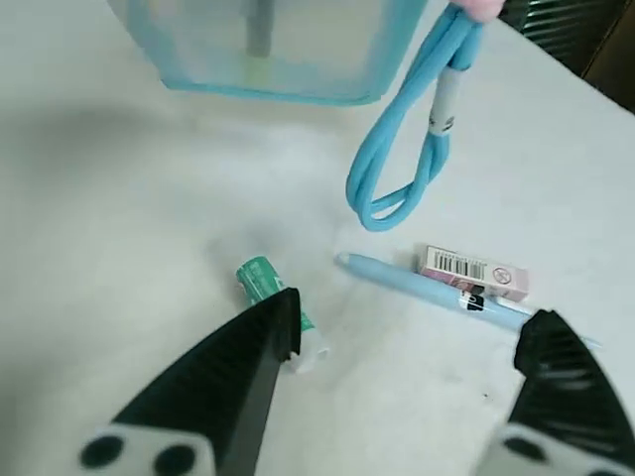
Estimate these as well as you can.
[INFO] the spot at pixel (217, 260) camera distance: 26 cm
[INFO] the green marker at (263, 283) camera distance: 23 cm
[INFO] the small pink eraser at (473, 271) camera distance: 26 cm
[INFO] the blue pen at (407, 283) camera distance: 25 cm
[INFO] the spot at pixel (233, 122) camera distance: 33 cm
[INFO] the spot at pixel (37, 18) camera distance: 38 cm
